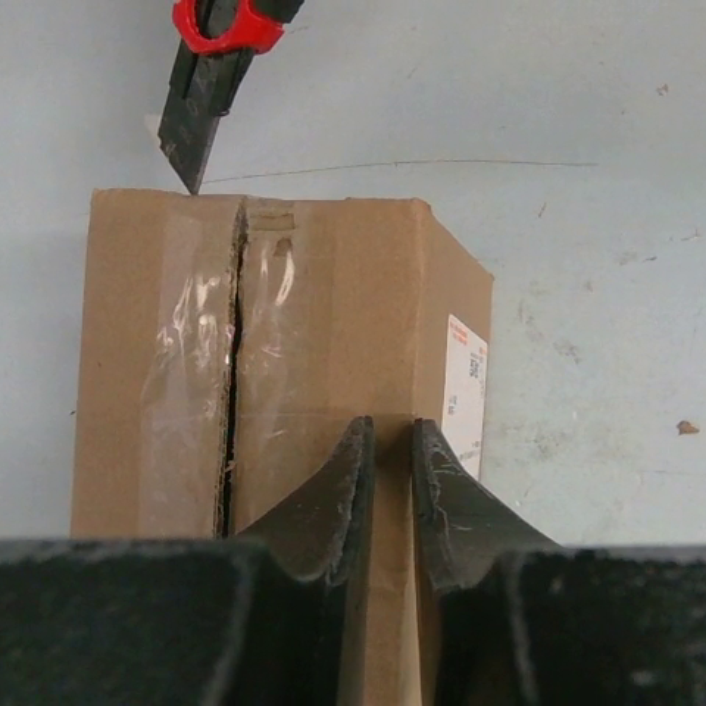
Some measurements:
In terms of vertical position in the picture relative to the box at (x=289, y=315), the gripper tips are further down.
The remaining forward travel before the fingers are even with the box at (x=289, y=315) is 2.2 cm.
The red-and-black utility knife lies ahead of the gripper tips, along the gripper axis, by 7.4 cm.
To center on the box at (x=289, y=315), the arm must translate left.
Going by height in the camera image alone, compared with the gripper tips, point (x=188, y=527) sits lower.
